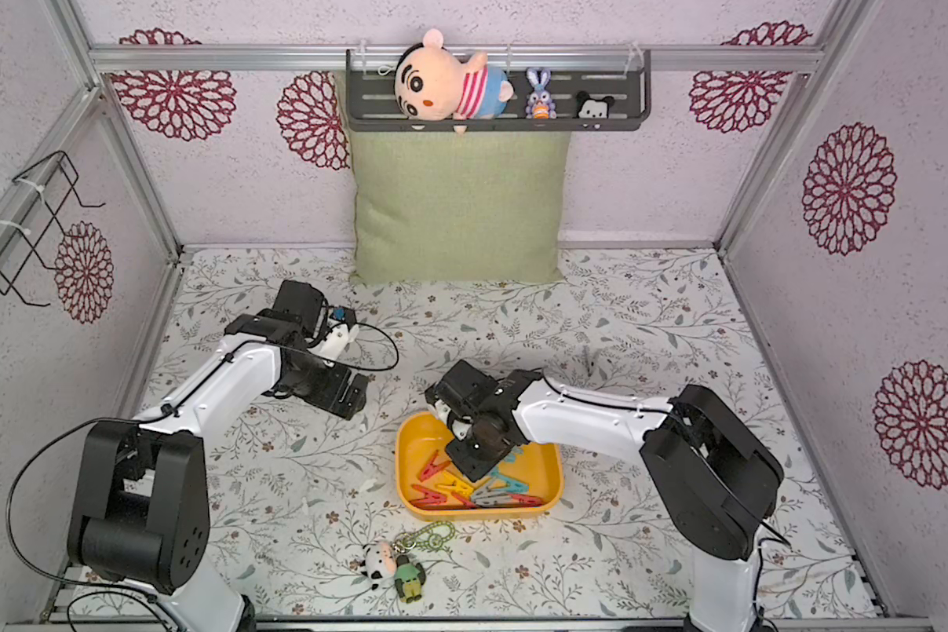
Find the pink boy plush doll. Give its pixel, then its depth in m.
(434, 85), 0.858 m
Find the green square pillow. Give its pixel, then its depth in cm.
(433, 206), 102.7 cm
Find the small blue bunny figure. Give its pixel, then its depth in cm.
(541, 106), 91.8 cm
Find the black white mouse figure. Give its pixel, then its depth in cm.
(592, 111), 93.5 cm
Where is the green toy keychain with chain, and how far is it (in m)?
(410, 576), 0.808 m
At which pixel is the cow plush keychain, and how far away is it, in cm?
(377, 560), 81.7 cm
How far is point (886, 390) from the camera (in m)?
0.86
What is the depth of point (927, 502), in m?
0.79
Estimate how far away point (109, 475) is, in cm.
46.6
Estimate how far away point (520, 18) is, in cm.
93.4
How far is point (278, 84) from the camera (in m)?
1.01
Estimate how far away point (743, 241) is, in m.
1.24
